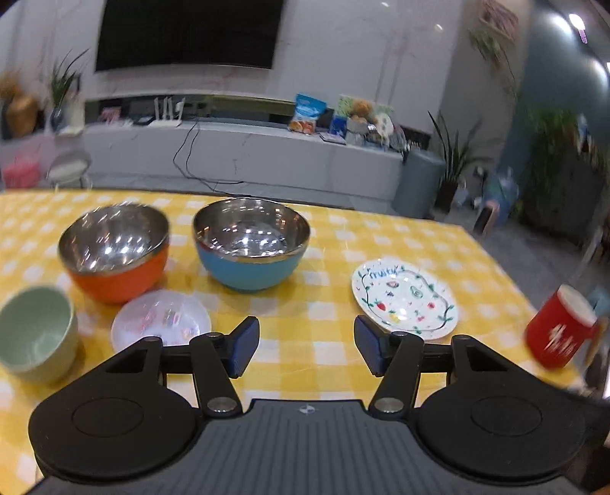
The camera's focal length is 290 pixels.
What's the camera depth reading for the blue bowl seen at x=251, y=244?
a) 309 mm b) 542 mm c) 951 mm
Answer: a
Distance of the spot at x=204, y=73 from the lens?
a) 444 mm b) 778 mm c) 2391 mm d) 1364 mm
Answer: d
If you measured straight from the spot at x=84, y=177 to the blue bowl seen at x=251, y=244 with a ruler, what would you get?
a) 1321 mm b) 613 mm
Answer: a
Which of the two, the orange bowl seen at x=116, y=253 or the fruit-patterned plate seen at x=404, y=299, is further from the camera?
a) the orange bowl b) the fruit-patterned plate
Answer: b
What's the depth of the yellow checked tabletop seen at x=328, y=343 in this frame?
a) 119 mm b) 261 mm c) 54 mm
Answer: b
